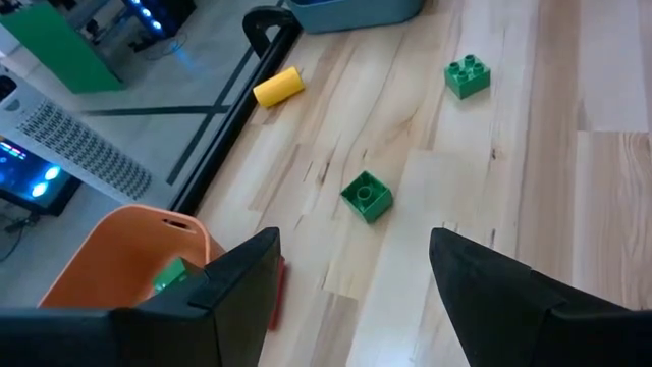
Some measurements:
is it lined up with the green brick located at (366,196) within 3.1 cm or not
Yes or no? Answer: No.
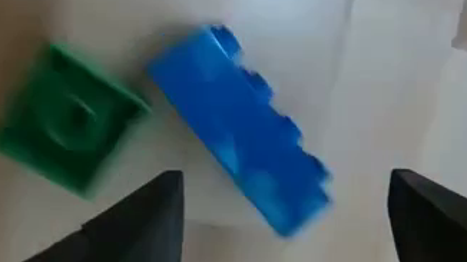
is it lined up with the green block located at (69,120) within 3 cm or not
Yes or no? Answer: No.
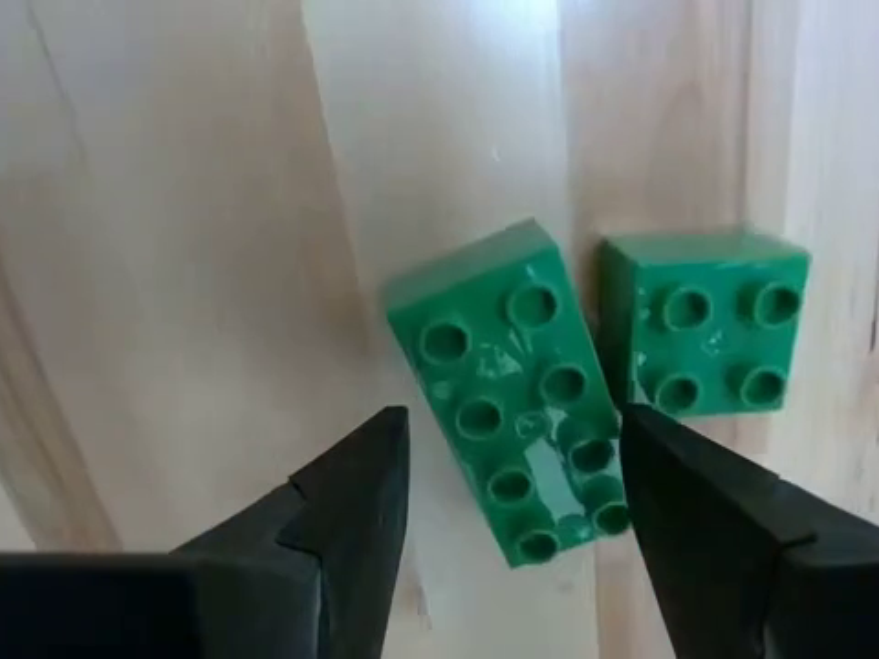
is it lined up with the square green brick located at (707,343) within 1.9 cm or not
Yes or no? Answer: No.
